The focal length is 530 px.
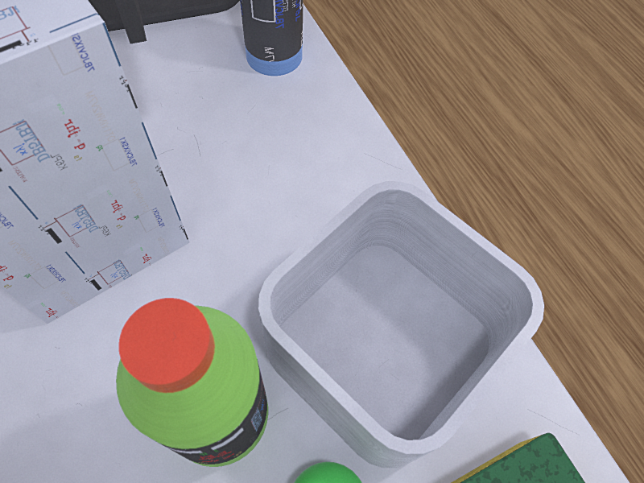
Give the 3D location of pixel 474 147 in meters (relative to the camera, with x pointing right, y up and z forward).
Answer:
(0.359, 0.221, 1.239)

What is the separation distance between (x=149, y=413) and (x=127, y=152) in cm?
12.4

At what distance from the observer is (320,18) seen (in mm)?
1426

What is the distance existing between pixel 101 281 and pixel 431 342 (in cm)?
20.3

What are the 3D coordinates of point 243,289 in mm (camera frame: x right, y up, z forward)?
(-50, -30, 335)

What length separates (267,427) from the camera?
29.6 cm

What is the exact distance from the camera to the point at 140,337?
6.97 inches

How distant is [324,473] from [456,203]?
977 mm

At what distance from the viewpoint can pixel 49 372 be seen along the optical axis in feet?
1.002

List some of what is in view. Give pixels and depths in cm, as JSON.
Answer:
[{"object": "bin", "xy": [396, 322], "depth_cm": 32.5}]

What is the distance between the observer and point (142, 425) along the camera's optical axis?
0.199 metres

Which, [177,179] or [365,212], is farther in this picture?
[177,179]

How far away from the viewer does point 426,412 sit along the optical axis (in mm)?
301

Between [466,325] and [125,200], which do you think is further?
[466,325]

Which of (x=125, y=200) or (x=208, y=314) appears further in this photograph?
(x=125, y=200)

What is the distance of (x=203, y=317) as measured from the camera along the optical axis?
181 mm

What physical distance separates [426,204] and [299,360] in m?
0.110

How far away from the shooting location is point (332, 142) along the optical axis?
1.287 ft
